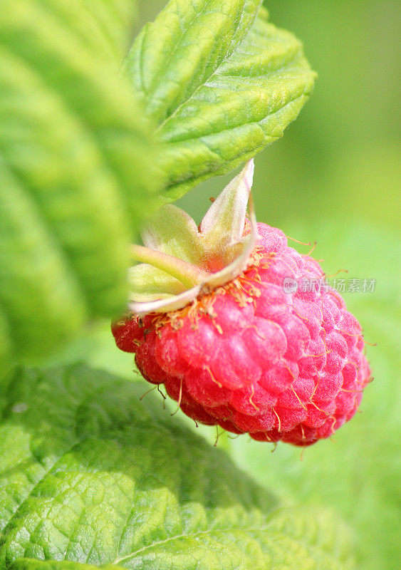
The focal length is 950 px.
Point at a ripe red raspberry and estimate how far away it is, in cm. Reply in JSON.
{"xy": [259, 350], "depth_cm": 7.8}
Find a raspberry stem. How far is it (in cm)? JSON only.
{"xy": [169, 265], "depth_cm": 7.8}
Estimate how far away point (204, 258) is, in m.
0.08
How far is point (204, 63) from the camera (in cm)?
7.8
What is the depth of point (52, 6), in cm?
5.6
